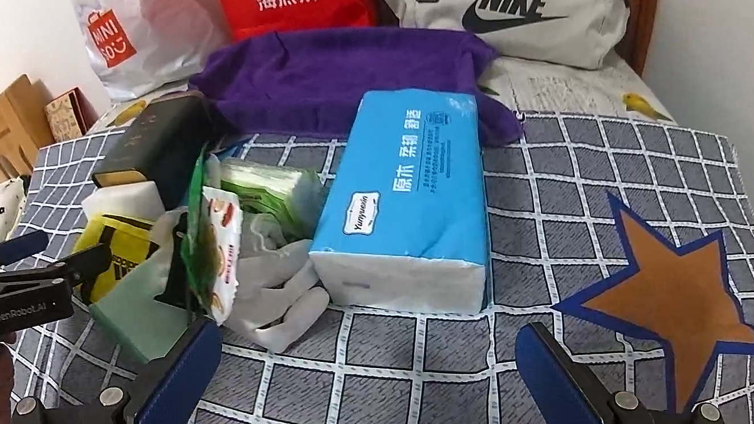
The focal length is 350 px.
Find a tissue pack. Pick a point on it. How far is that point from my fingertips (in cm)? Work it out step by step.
Where the fingertips would meet: pixel (370, 319), depth: about 12.9 cm
Tissue pack: pixel (399, 239), depth: about 16.7 cm
Forward = object depth - fingertip depth = 16.7 - 12.9 = 3.8 cm
Right of the fingertips: about 1.4 cm
Down from the fingertips: about -2.8 cm
Total distance = sqrt(forward^2 + right^2 + down^2) = sqrt(3.8^2 + 1.4^2 + (-2.8)^2) = 4.9 cm
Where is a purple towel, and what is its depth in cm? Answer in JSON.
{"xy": [301, 82], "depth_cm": 39.9}
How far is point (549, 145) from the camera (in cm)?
27.4
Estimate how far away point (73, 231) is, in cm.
28.8
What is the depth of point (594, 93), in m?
0.332
